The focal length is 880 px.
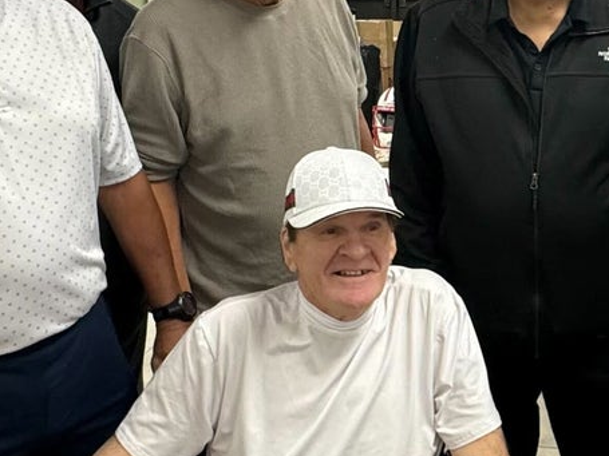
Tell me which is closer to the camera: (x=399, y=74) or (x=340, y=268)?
(x=340, y=268)

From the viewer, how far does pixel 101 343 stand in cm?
172

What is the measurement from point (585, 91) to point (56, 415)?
120 centimetres

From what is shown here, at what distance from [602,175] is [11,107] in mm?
1152

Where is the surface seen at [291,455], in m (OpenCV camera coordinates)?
(-0.02, 0.40, 1.58)

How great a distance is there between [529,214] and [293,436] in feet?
2.16

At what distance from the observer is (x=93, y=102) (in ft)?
5.42

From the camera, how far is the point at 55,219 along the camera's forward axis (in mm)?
1559

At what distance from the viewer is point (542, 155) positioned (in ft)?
5.82

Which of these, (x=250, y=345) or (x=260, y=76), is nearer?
(x=250, y=345)

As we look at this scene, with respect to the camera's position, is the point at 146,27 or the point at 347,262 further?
the point at 146,27

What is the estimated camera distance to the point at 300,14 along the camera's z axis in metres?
2.01

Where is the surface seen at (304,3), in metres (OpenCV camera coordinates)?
(0.00, -0.53, 2.03)

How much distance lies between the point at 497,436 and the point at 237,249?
28.0 inches

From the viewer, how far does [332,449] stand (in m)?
1.58

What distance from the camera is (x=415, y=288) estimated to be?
165cm

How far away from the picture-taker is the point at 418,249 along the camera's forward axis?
201 centimetres

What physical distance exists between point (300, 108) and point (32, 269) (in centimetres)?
72

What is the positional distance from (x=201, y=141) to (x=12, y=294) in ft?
1.87

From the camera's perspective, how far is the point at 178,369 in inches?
63.0

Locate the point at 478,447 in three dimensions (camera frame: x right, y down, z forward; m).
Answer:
(0.31, 0.39, 1.59)
